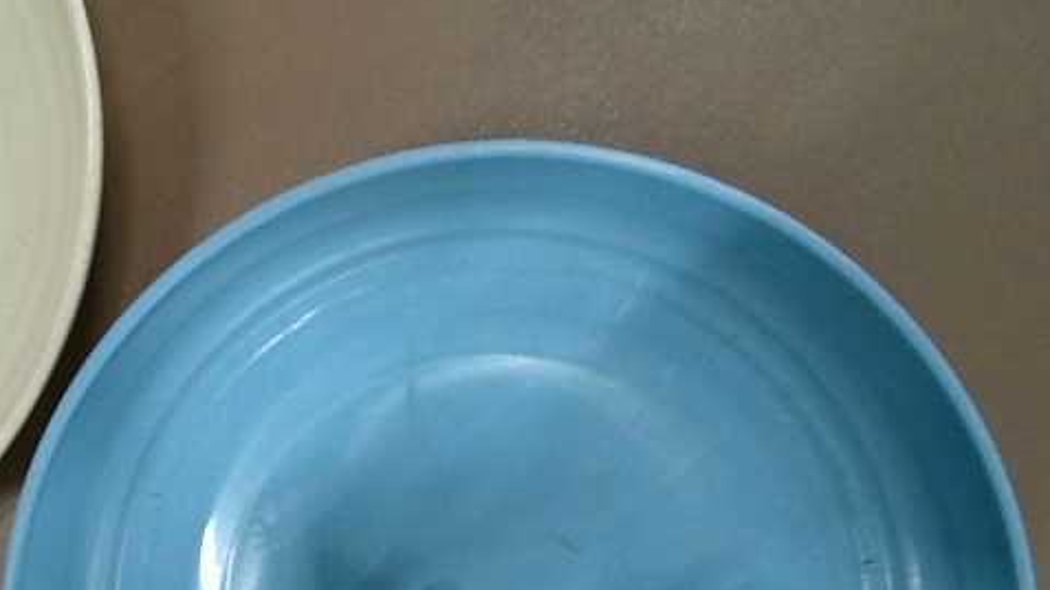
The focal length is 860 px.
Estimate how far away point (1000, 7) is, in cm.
17.5
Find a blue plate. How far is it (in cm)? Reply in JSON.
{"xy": [542, 399], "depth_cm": 18.0}
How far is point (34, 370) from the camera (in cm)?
16.1
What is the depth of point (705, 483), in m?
0.180
